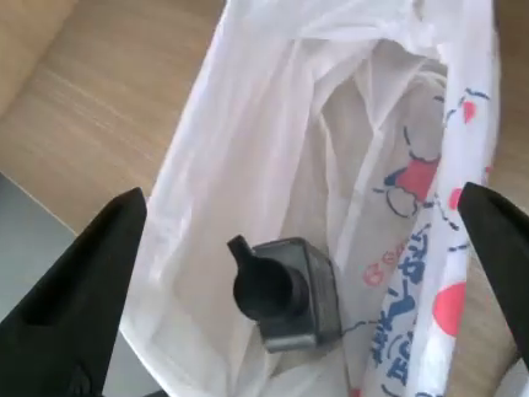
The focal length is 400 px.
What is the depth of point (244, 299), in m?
0.196
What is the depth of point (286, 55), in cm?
29.4
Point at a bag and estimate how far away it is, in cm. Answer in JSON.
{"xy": [334, 141], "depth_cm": 32.4}
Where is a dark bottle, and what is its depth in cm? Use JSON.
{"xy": [285, 280], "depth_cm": 19.3}
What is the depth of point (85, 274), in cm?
8.6
